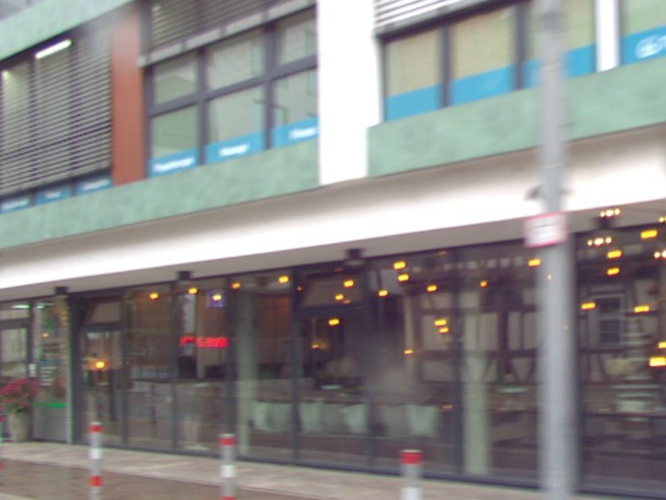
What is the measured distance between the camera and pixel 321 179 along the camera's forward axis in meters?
9.67

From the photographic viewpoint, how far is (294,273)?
1215cm

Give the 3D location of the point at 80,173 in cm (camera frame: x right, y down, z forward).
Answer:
(-337, -99, 1338)

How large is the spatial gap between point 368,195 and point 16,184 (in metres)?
7.24

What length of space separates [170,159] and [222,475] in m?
3.88

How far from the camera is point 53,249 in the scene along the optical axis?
14.1 meters

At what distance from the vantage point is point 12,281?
48.9 feet

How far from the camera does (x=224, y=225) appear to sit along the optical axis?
36.5 feet

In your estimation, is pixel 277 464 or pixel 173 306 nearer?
pixel 277 464

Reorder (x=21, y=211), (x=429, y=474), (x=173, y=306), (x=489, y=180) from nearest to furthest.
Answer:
1. (x=489, y=180)
2. (x=429, y=474)
3. (x=21, y=211)
4. (x=173, y=306)

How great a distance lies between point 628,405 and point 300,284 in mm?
4545

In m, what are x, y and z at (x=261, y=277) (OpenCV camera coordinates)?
(-1.01, 0.41, 13.72)

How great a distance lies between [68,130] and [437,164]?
22.4 ft

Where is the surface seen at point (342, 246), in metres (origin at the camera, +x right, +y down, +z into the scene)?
(0.13, -0.03, 10.44)

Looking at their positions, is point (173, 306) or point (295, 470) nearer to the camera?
point (295, 470)

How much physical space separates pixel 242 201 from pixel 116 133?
287cm

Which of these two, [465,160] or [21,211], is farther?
[21,211]

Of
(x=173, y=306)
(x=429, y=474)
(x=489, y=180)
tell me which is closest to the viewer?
(x=489, y=180)

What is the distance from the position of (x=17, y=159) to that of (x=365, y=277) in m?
6.31

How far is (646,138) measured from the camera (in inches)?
284

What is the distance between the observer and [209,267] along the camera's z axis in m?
12.6

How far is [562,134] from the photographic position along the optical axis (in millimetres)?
7590

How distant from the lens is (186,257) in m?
11.7
